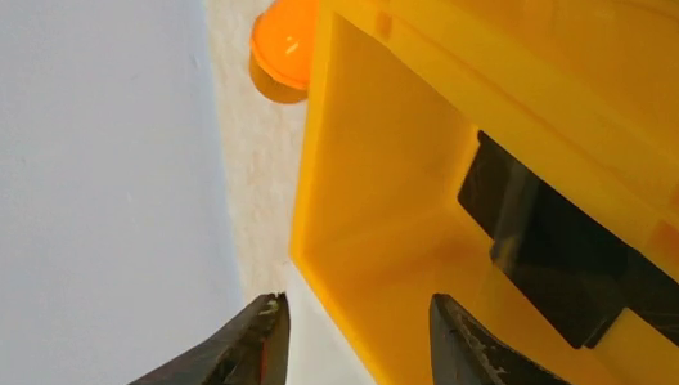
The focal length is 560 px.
The small black block at <571, 253> has a depth from the camera of twenty centimetres.
The point at <108, 52> is at a depth of fifty centimetres.
The depth of the point at <214, 202> is fifty-nine centimetres.
From the small black block at <571, 253> to the point at <214, 202> it is forty-five centimetres.
Of the point at <89, 28> and the point at <630, 265>, the shallower in depth is the point at <630, 265>.
The actual distance between the point at <89, 28> and the point at <630, 265> is close to forty-six centimetres.
The image puts the point at <431, 31> at a depth of thirteen centimetres.
